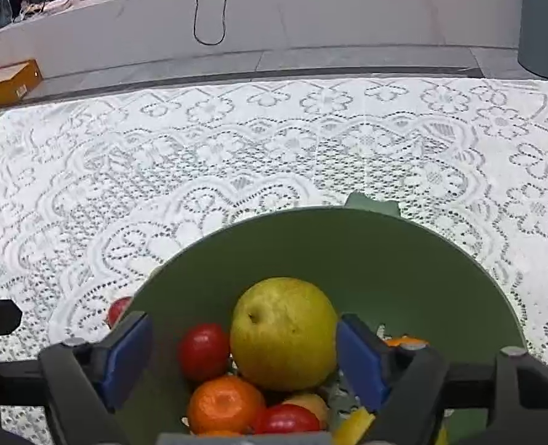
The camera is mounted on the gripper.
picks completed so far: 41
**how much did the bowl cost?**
I can't tell the bowl's price from a photo.

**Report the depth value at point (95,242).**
0.39 m

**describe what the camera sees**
A gripper is positioned over a green bowl of assorted fruit, which sits on a white lace-patterned tablecloth.

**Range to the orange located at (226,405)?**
0.22 m

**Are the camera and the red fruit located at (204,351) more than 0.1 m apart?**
yes

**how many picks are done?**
41 picks are done.

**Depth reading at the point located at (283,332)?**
0.22 m

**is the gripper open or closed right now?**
It's open, with its fingers spread apart.

